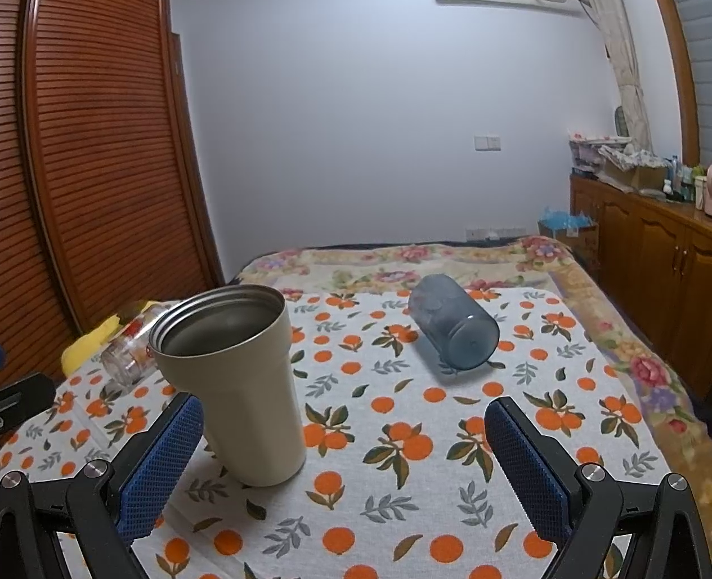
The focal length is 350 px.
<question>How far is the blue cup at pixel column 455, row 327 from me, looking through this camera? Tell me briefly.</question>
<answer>Approximately 31.1 cm.</answer>
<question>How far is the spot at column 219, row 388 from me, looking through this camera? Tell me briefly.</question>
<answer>Approximately 17.3 cm.</answer>
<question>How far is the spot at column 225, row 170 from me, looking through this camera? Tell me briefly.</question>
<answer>Approximately 224.8 cm.</answer>
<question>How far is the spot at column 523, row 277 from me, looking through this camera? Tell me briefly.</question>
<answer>Approximately 112.1 cm.</answer>
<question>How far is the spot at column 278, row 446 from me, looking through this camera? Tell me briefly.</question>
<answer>Approximately 21.2 cm.</answer>
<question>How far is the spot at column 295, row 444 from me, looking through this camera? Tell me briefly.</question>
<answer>Approximately 22.5 cm.</answer>
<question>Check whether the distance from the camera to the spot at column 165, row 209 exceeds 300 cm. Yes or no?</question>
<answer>No</answer>
